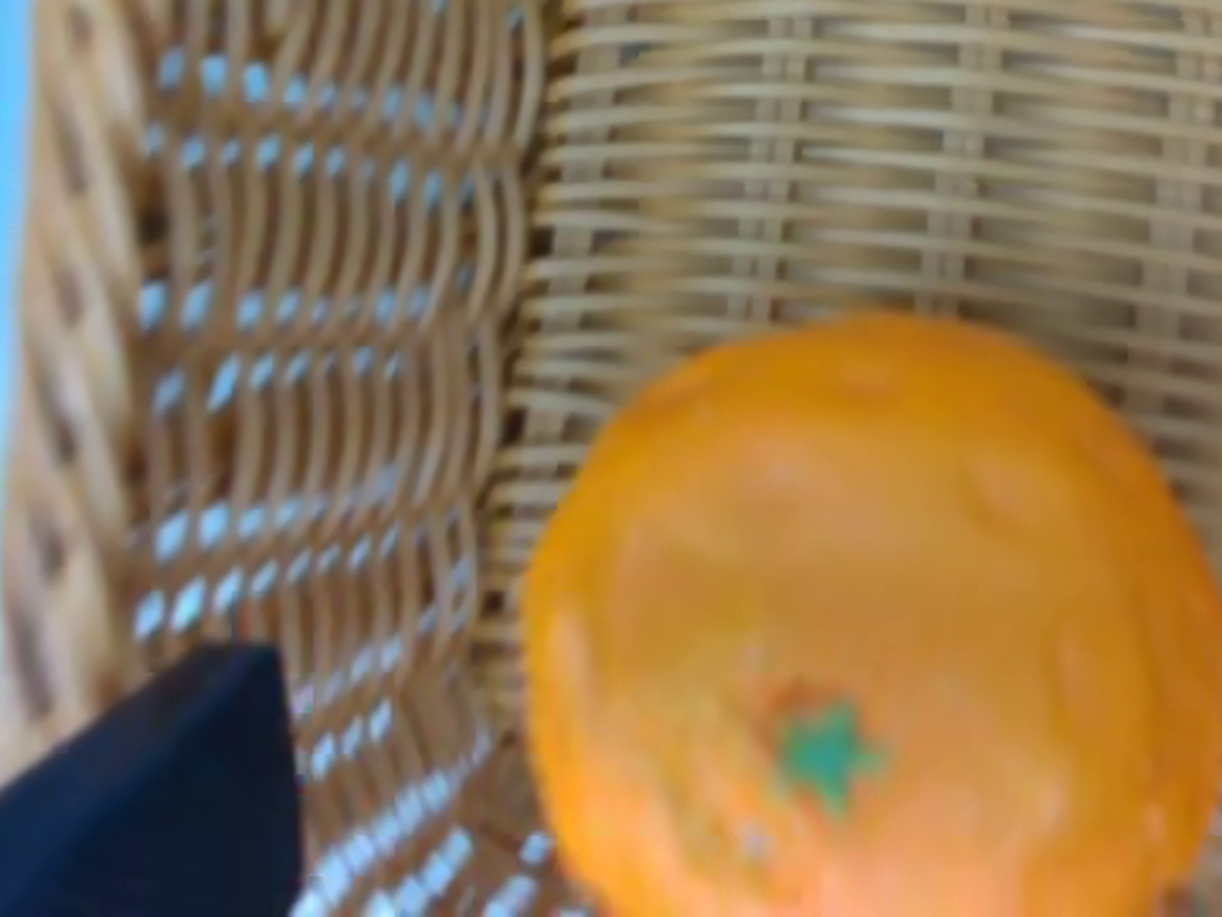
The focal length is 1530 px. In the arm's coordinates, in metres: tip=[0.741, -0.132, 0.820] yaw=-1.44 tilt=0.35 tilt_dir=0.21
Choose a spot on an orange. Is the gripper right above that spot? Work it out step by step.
Orange: at (879, 625)
Spot straight below the gripper: (856, 659)
Offset right in the image ≈ 0.002 m
Offset up in the image ≈ 0.003 m
Image right, in the arm's axes = (cos(yaw), sin(yaw)) = (cos(-1.44), sin(-1.44)) = (0.130, -0.991)
Image up, in the arm's axes = (-sin(yaw), cos(yaw)) = (0.991, 0.130)
Move = offset right × image right + offset up × image up = 0.002 × (0.130, -0.991) + 0.003 × (0.991, 0.130) = (0.003, -0.002) m
Target = tip + move = (0.741, -0.132) + (0.003, -0.002) = (0.744, -0.134) m
Length of the move = √(0.003² + (-0.002)²) = 0.004 m
Lined up (within 0.02 m)? 0.004 < 0.02, so yes
